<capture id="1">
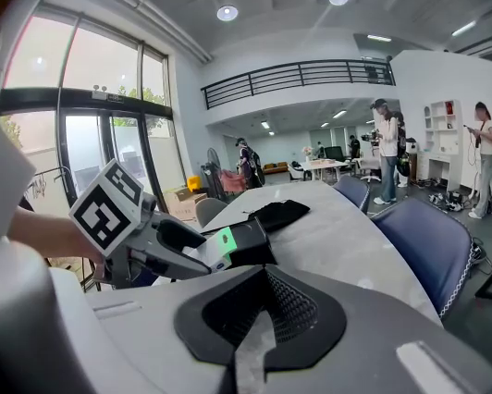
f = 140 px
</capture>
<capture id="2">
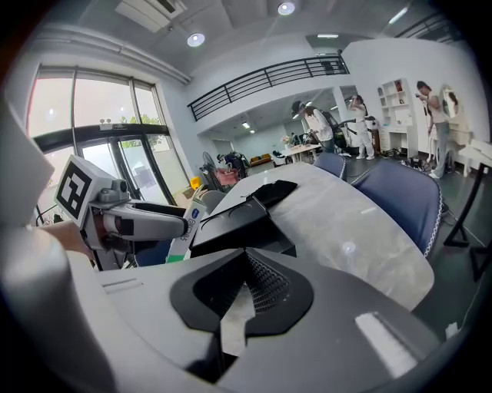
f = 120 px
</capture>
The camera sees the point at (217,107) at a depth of 3.46 meters.
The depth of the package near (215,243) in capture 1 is 0.22 meters.
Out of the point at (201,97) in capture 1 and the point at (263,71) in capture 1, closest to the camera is the point at (263,71) in capture 1.
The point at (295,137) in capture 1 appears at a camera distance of 5.04 meters.
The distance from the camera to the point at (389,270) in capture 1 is 0.18 meters.
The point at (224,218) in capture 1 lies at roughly 0.70 meters from the camera.
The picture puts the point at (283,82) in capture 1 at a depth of 3.10 meters.
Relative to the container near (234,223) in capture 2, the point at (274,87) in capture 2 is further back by 2.50 meters.
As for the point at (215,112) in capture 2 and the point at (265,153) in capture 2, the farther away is the point at (265,153) in capture 2.
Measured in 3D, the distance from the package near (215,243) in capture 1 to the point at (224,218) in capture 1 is 0.48 meters.
